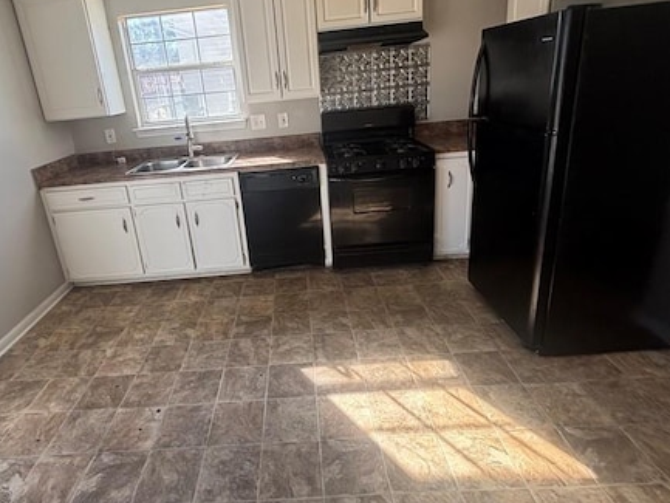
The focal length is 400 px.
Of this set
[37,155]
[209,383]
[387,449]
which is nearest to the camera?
[387,449]

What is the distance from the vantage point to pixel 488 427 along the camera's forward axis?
6.03 feet

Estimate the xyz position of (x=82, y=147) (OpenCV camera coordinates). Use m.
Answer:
(-2.16, -0.89, 3.09)

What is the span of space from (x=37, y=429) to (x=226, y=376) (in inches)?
34.7

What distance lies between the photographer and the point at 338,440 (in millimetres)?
1763

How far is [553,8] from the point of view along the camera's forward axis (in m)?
2.49

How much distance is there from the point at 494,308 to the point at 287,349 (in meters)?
1.24

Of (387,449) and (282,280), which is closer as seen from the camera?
(387,449)

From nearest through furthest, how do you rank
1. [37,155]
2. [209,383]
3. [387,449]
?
[387,449] < [209,383] < [37,155]

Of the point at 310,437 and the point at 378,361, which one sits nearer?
the point at 310,437

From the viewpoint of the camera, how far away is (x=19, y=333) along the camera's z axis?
2419 millimetres

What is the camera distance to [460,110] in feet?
10.8

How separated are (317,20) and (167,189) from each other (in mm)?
1604

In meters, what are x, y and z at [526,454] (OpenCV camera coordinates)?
(0.70, 0.75, 1.73)

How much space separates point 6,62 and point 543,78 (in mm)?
3192

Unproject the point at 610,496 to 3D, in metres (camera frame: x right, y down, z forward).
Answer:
(0.90, 0.80, 1.59)

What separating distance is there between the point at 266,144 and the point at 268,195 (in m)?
0.65

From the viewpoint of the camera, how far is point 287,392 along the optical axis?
2009 mm

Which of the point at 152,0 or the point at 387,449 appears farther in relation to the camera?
the point at 152,0

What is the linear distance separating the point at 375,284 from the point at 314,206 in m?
0.69

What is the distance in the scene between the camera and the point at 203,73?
3.02 m

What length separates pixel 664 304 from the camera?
218cm

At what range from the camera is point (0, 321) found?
2.27 meters
